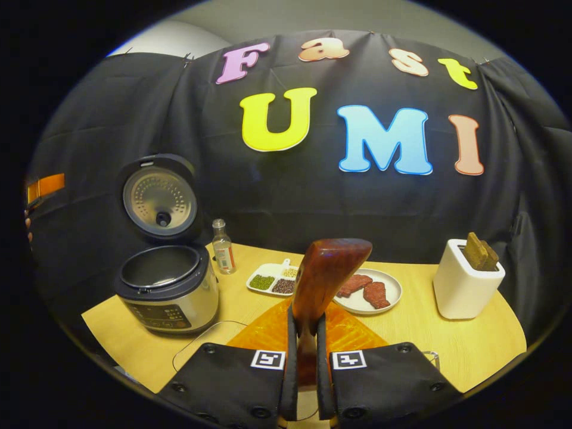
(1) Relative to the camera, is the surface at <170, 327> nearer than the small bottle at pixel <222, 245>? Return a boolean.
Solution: true
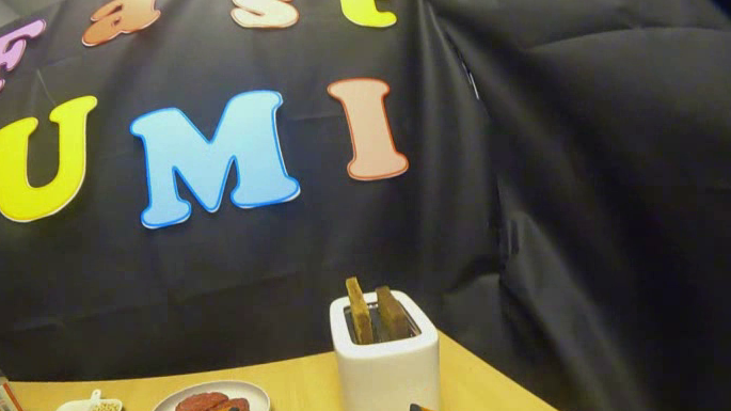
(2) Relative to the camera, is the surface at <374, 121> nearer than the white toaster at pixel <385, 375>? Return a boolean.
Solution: false
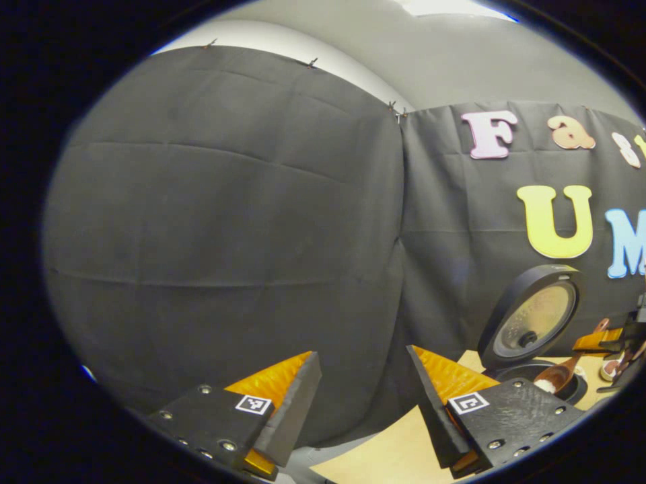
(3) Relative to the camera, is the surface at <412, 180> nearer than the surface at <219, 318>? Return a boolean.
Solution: false
